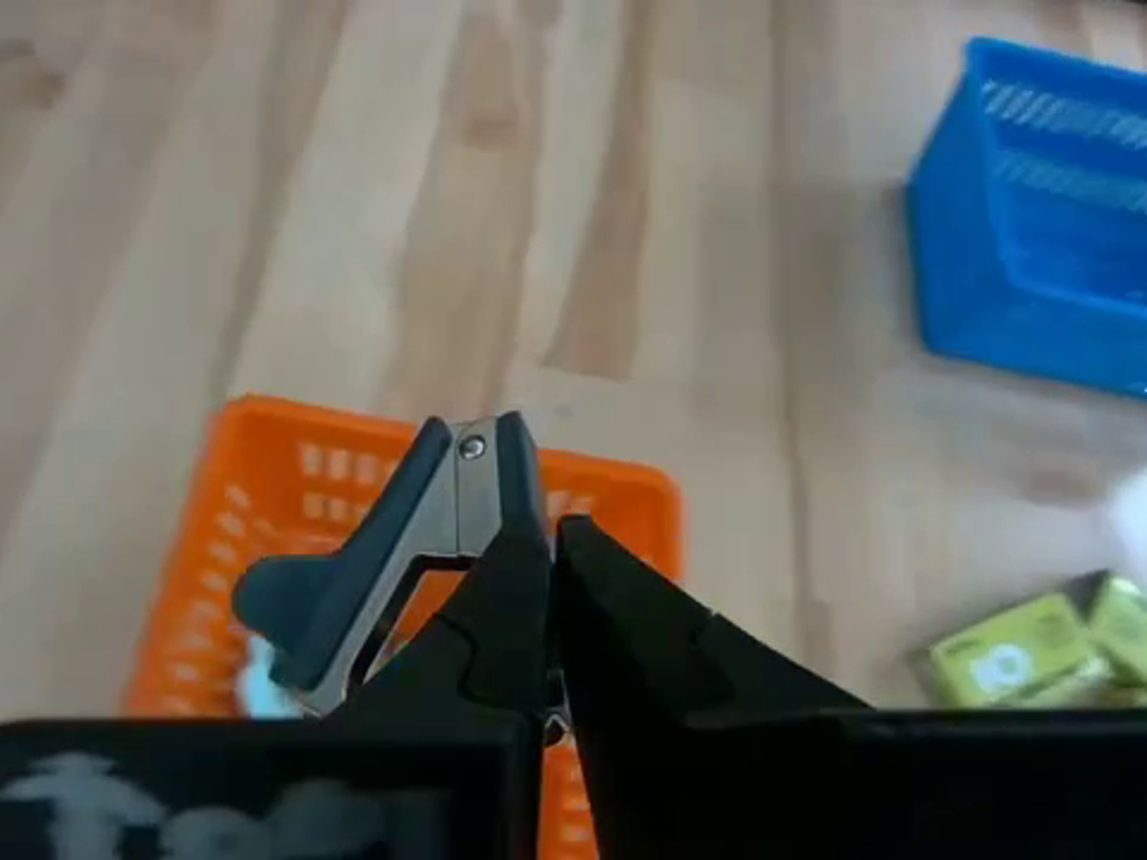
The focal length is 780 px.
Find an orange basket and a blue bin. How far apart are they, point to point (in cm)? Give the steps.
Orange basket: pixel (299, 462), depth ~ 19.8 cm
Blue bin: pixel (1081, 182), depth ~ 32.1 cm
Difference in the image plane ~ 31.5 cm
Depth difference = 32.1 - 19.8 = 12.3 cm
Total distance = sqrt(difference in the image plane**2 + depth difference**2) = sqrt(31.5**2 + 12.3**2) = 33.8 cm
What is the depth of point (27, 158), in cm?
26.9
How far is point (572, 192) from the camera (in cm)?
29.8
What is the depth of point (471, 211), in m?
0.287
